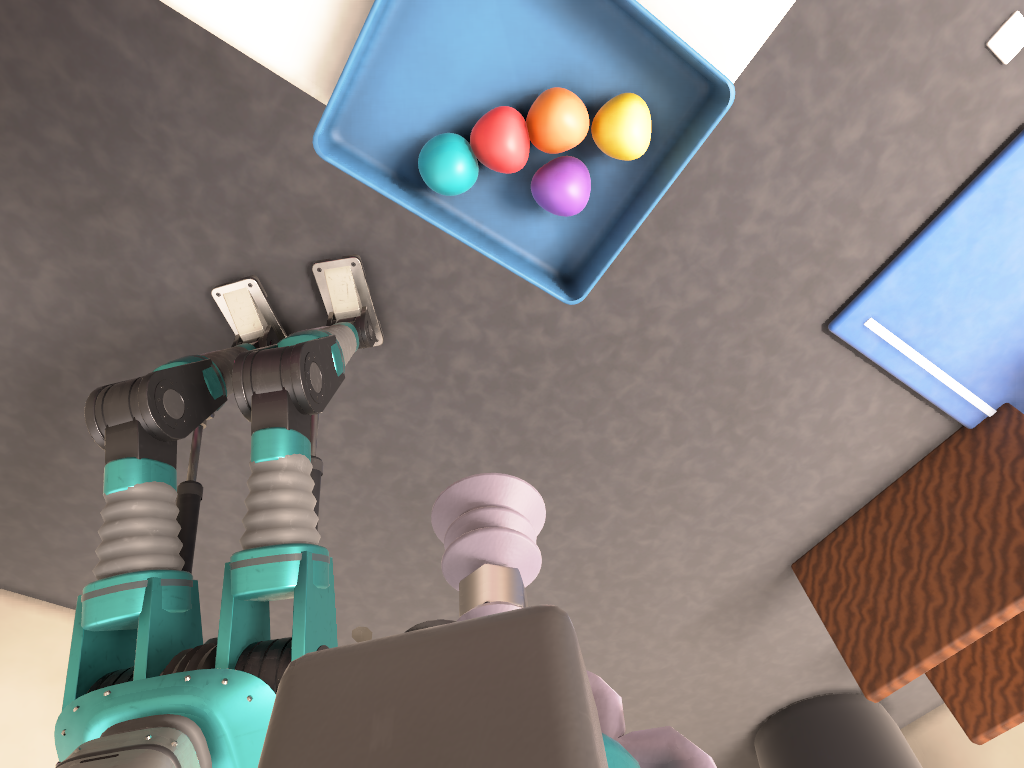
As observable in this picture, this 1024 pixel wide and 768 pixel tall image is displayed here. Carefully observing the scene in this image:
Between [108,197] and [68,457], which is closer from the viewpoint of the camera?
[108,197]

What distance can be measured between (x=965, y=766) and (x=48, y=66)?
311.5 cm

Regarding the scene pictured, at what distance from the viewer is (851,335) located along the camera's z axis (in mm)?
1307

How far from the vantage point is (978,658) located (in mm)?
1611

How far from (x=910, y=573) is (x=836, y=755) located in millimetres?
899

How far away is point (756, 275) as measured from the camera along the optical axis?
1.248m

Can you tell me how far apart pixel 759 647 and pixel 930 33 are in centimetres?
170.7

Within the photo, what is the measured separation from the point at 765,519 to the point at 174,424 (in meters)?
1.432

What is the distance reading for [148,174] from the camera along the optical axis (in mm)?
1071

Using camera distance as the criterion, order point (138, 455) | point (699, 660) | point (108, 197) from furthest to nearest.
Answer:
point (699, 660) > point (108, 197) > point (138, 455)

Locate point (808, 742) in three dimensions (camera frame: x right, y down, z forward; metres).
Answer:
(0.982, 1.187, 2.012)

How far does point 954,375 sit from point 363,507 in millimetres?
1423

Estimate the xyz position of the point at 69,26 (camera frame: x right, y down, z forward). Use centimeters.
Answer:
(-69.0, -55.8, 94.8)

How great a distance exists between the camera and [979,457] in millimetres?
1427

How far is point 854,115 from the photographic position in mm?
1092

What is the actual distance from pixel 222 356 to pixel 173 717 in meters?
0.588

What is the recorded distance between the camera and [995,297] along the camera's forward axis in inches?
50.36

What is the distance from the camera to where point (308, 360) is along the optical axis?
2.629 ft

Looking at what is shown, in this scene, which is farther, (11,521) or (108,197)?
(11,521)

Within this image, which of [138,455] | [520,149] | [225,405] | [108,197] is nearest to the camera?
[520,149]

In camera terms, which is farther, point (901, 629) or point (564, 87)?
point (901, 629)

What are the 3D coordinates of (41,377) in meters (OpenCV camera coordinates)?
(-0.984, -0.014, 1.271)

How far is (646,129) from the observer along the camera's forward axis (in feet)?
1.085
